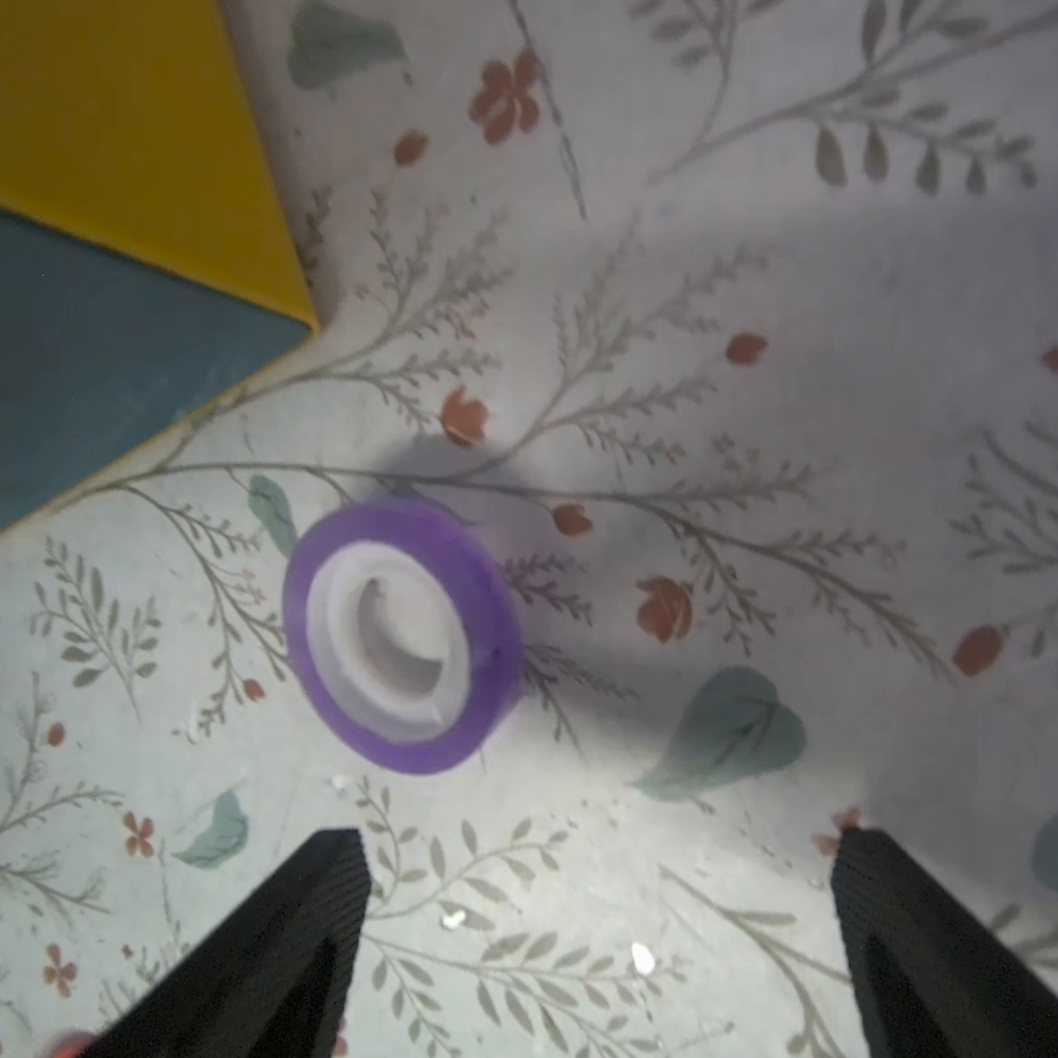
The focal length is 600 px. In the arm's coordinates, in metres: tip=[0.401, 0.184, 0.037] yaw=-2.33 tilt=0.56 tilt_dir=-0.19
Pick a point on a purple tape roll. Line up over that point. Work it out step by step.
Purple tape roll: at (417, 700)
Going straight down, the gripper lands at: (641, 803)
Gap right in the picture ≈ -0.051 m
Gap up in the picture ≈ 0.014 m
Picture right, in the arm's axes = (cos(yaw), sin(yaw)) = (cos(-2.33), sin(-2.33)) = (-0.688, -0.725)
Picture up, in the arm's axes = (-sin(yaw), cos(yaw)) = (0.725, -0.688)
Move = gap right × picture right + gap up × picture up = -0.051 × (-0.688, -0.725) + 0.014 × (0.725, -0.688) = (0.045, 0.027) m
Goal = tip + move = (0.401, 0.184) + (0.045, 0.027) = (0.446, 0.211) m
Distance to move = √(0.045² + 0.027²) = 0.052 m
Lined up before the move (within 0.02 m)? 0.052 ≥ 0.02, so no
